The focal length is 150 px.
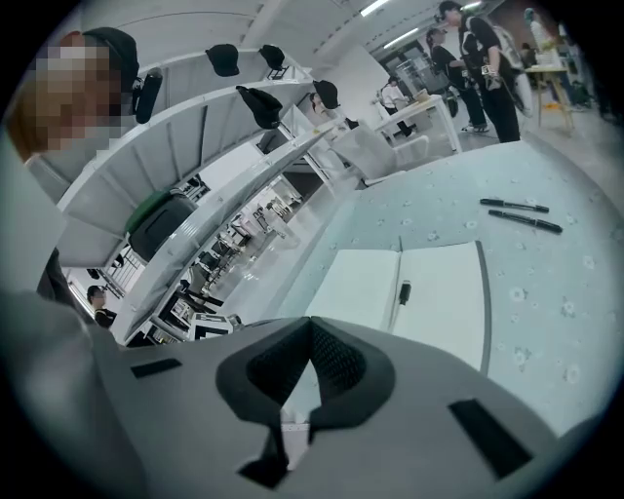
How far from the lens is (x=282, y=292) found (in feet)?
1.65

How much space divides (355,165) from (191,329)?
3.445 ft

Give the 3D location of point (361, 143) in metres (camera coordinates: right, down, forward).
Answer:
(0.351, -0.743, 0.922)

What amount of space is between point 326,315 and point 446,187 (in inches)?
16.87

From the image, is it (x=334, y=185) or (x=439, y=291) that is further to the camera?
(x=334, y=185)

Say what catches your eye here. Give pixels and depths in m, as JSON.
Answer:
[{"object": "notebook", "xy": [445, 296], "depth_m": 0.164}]

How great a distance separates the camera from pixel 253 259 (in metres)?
2.89

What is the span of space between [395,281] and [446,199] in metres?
0.24

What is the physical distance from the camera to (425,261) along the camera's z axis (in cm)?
22.1

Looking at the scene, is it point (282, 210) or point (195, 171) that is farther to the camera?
point (282, 210)

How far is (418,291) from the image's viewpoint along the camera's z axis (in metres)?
0.20

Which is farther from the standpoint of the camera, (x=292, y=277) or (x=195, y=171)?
(x=195, y=171)

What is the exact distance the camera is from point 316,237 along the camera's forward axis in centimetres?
65.6

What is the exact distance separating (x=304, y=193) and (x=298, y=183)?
1.074 feet

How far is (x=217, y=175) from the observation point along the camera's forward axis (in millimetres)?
3979

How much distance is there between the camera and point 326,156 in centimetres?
148.2

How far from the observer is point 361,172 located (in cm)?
86.9

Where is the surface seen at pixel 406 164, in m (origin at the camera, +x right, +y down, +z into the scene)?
(0.752, -0.659, 0.989)
